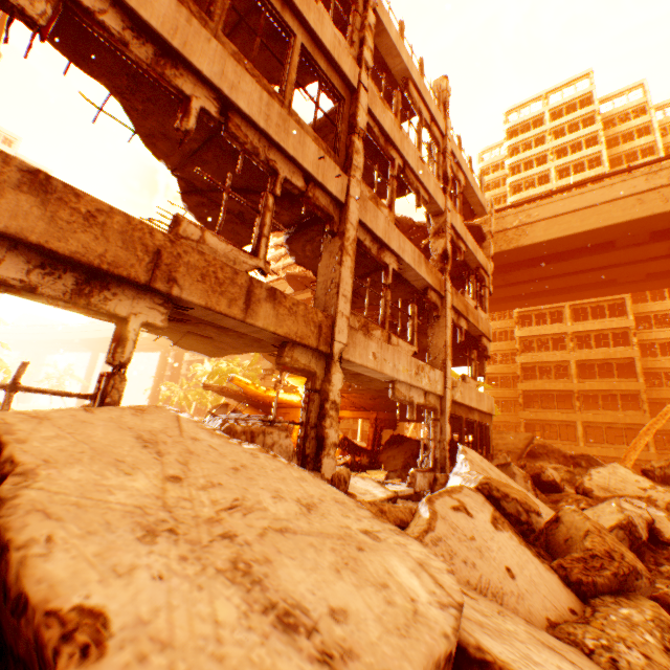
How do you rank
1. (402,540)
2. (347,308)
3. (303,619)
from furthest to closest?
(347,308) > (402,540) > (303,619)

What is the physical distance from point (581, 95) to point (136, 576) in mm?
58616

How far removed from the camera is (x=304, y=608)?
4.25 ft

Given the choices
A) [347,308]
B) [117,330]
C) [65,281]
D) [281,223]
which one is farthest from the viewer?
[281,223]

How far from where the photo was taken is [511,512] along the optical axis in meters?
5.16

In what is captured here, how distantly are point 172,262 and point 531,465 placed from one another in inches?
454

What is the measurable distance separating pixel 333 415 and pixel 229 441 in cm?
283

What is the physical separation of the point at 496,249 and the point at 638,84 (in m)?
40.4

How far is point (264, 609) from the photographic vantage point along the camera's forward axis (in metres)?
1.22

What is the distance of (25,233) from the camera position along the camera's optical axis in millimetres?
2824

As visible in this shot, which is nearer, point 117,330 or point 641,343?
point 117,330

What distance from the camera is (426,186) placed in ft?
33.0

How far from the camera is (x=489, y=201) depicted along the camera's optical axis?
17.8 meters

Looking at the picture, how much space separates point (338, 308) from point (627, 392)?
37013 mm

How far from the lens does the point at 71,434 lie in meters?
1.97

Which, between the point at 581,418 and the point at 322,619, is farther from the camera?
the point at 581,418

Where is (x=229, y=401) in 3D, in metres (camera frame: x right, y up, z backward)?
(-22.85, -14.44, -72.75)

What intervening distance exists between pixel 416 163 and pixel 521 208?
18.1m

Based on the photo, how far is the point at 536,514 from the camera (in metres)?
5.13

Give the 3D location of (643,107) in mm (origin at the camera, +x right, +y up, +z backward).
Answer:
(38452, 28398, -41781)

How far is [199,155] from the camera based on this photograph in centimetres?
611

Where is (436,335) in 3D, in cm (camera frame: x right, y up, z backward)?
(303, -2, -1003)

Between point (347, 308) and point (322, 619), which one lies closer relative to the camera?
point (322, 619)
